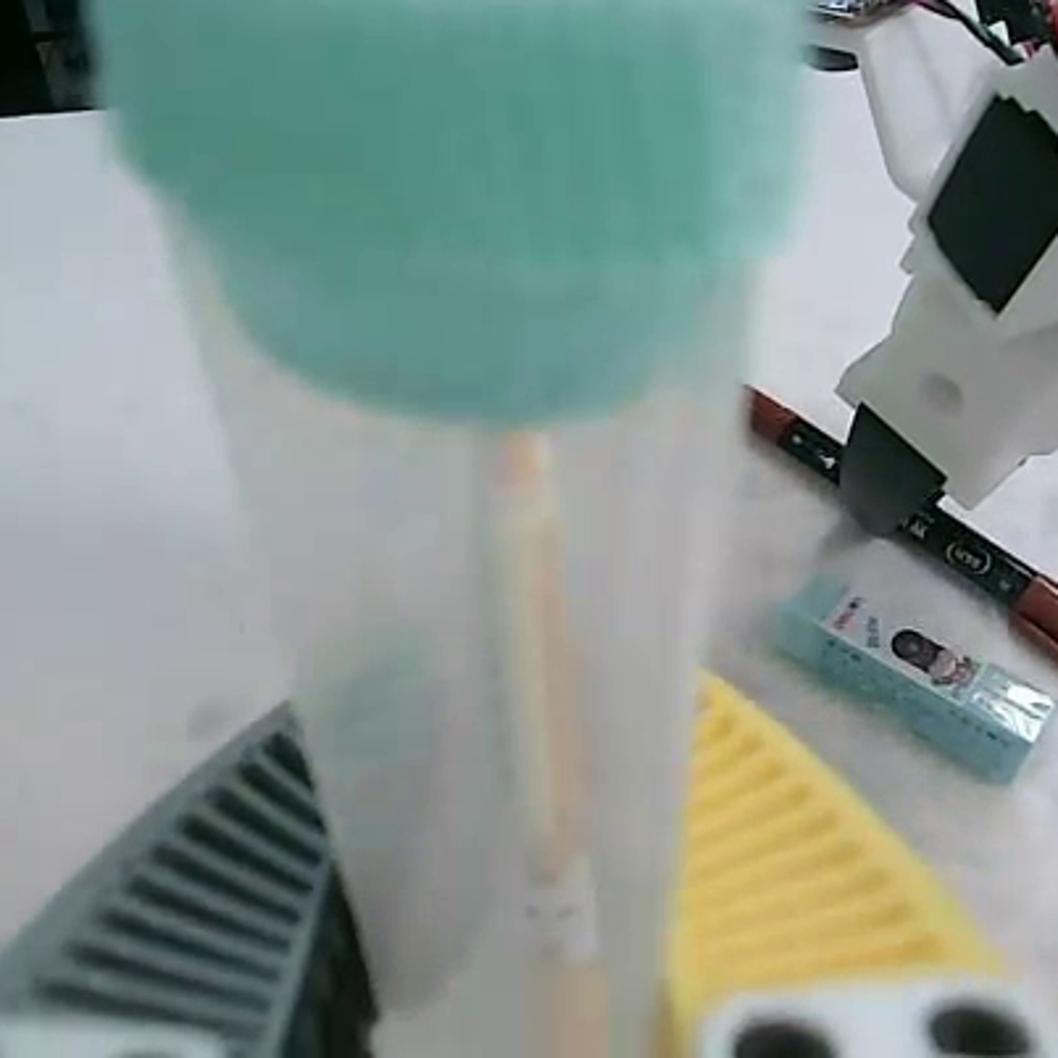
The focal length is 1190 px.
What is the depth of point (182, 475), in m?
0.318
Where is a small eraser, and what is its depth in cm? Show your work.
Location: (982, 717)
Edges: (890, 711), (932, 635)
Size in pixels = √((932 − 890)² + (711 − 635)²) = 87 px
Physical size ≈ 2.0 cm
Depth = focal length × physical size / size in pixels = 1190 × 2.0 / 87 = 27.4 cm
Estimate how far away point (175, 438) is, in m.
0.329
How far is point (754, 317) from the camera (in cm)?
36.7
